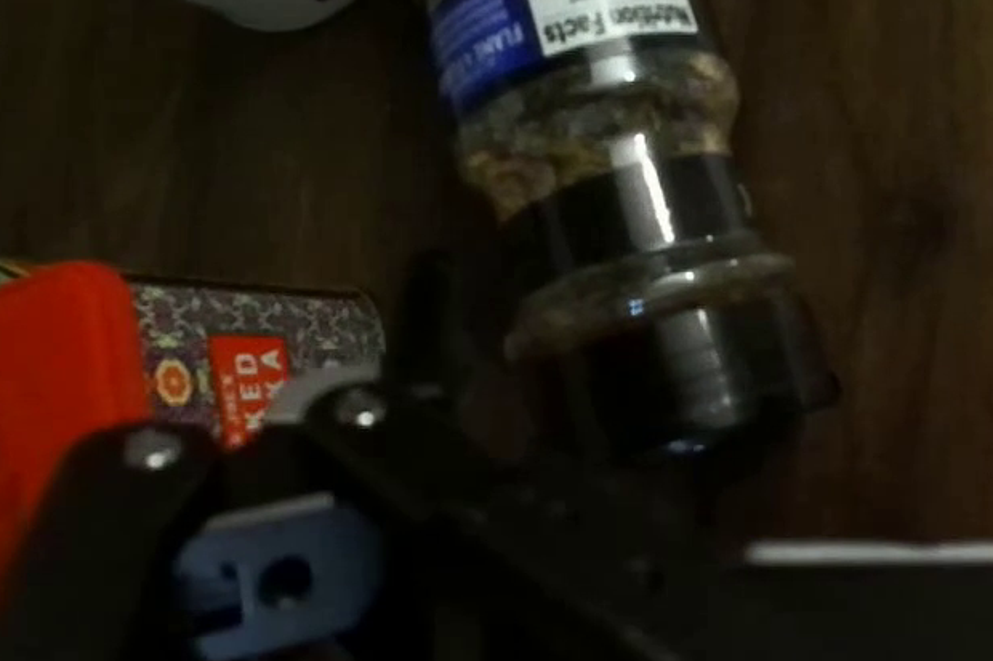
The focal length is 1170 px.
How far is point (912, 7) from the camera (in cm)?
21.8
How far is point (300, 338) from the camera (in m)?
0.224
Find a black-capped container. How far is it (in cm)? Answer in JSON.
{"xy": [662, 335], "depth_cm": 18.0}
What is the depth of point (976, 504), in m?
0.202
